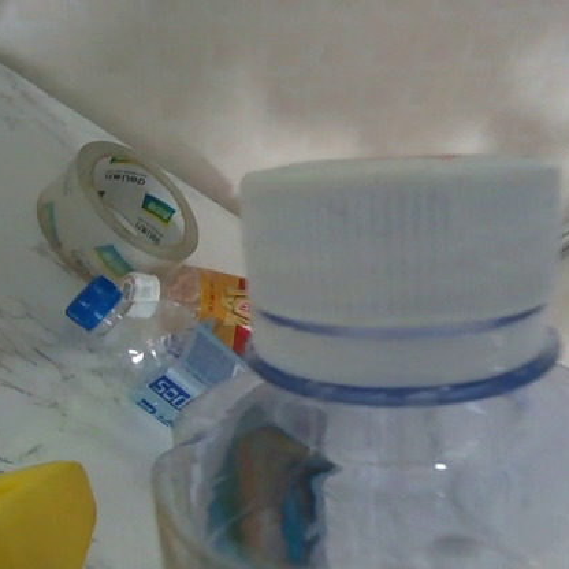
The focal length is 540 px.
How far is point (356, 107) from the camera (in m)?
0.52
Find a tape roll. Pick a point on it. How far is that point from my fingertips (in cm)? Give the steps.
Where the fingertips would meet: at (346, 492), depth ≈ 9.5 cm
Tape roll: at (104, 231), depth ≈ 34.7 cm
Ahead = object depth − fingertip depth = 34.7 − 9.5 = 25.2 cm
Right of the fingertips ≈ -15.5 cm
Down from the fingertips ≈ -9.1 cm
Straight-line distance = √(ahead² + right² + down²) = √(25.2² + (-15.5)² + (-9.1)²) = 31.0 cm
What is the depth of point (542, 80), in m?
0.54
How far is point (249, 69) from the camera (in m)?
0.47
